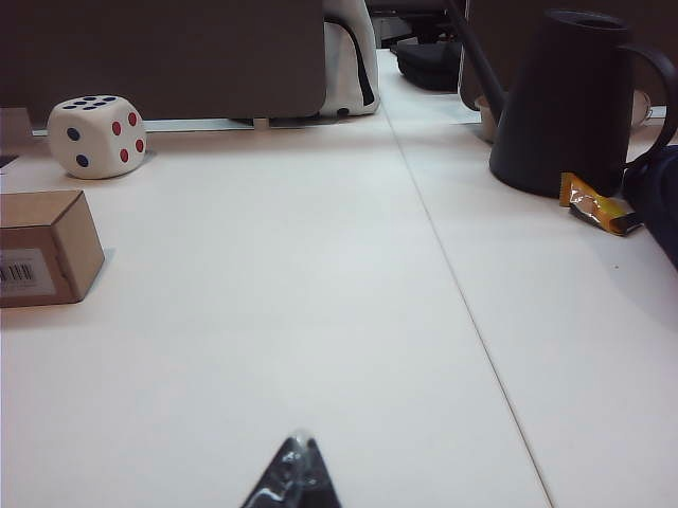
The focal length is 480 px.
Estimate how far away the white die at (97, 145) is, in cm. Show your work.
True size ≈ 10.0 cm
Endpoints: (91, 97), (102, 177)
Apparent size = √((102 − 91)² + (177 − 97)²) = 81 px
Depth = focal length × true size / apparent size = 480 × 10.0 / 81 = 59.3 cm
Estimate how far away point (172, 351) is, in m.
0.323
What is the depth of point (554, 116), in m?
0.491
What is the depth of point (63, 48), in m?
0.661
